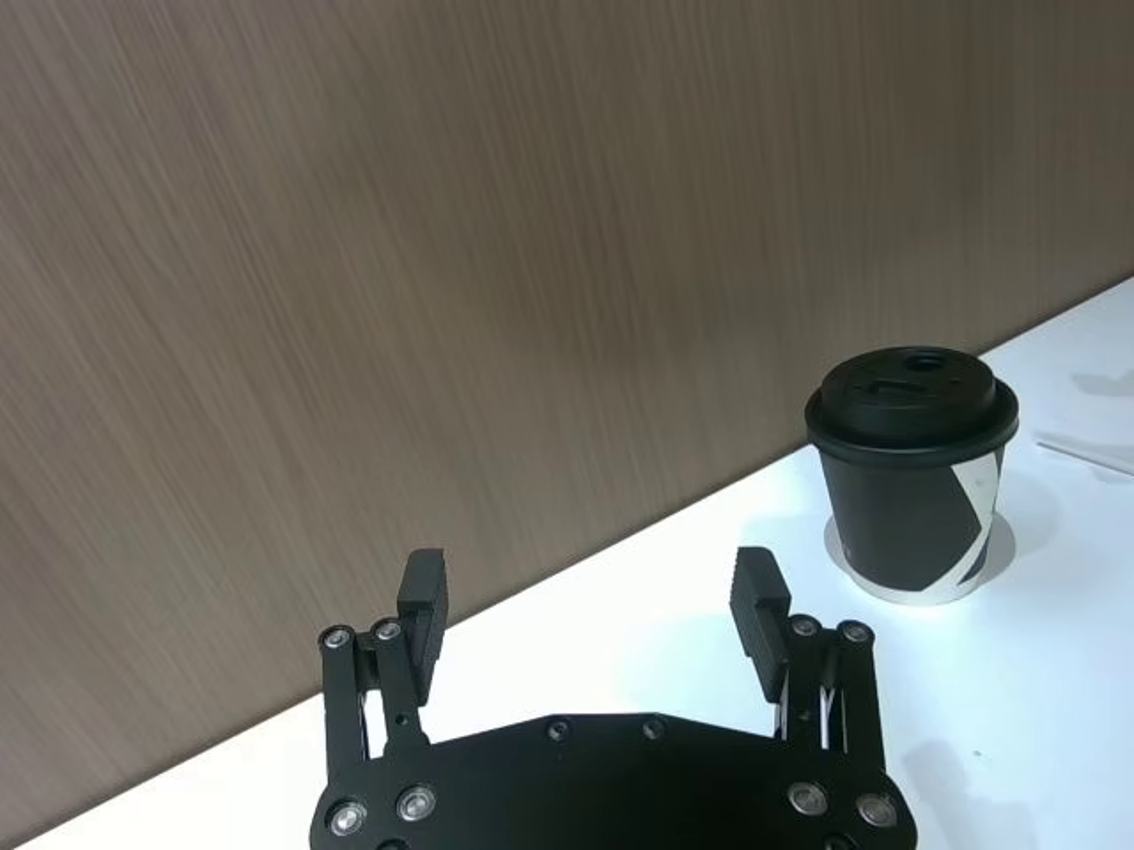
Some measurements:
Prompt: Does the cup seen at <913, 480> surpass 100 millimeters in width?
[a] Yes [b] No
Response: [b] No

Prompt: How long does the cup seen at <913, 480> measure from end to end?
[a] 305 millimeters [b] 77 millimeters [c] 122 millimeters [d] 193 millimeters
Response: [c] 122 millimeters

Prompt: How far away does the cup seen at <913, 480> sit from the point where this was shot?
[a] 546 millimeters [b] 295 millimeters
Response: [b] 295 millimeters

